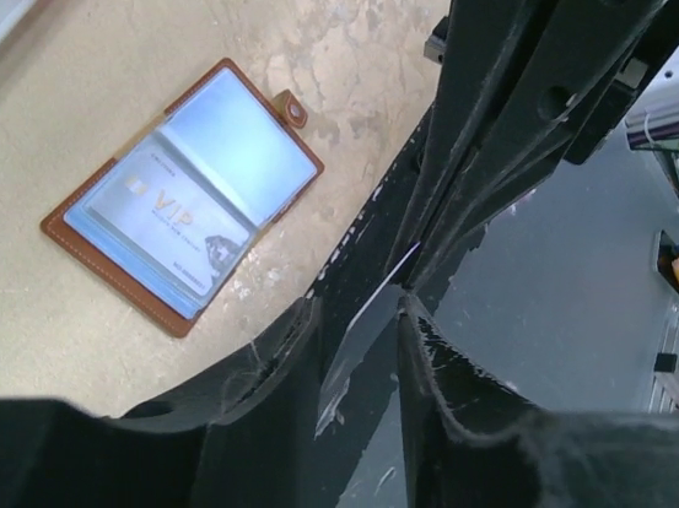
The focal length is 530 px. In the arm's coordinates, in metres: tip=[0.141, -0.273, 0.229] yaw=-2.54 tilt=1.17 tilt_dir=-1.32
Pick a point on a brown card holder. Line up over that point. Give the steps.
Brown card holder: at (283, 108)
Going straight down, the gripper lands at: (137, 320)
Offset right in the picture ≈ 0.076 m
Offset up in the picture ≈ 0.149 m
Picture right, in the arm's axes = (cos(yaw), sin(yaw)) = (cos(-2.54), sin(-2.54)) = (-0.824, -0.566)
Picture up, in the arm's axes = (-sin(yaw), cos(yaw)) = (0.566, -0.824)
Move = offset right * picture right + offset up * picture up = 0.076 * (-0.824, -0.566) + 0.149 * (0.566, -0.824) = (0.022, -0.166) m
Target = tip + move = (0.141, -0.273) + (0.022, -0.166) = (0.163, -0.439) m
Length of the move = sqrt(0.022^2 + (-0.166)^2) = 0.167 m
Already lined up (within 0.02 m)? 0.167 >= 0.02, so no
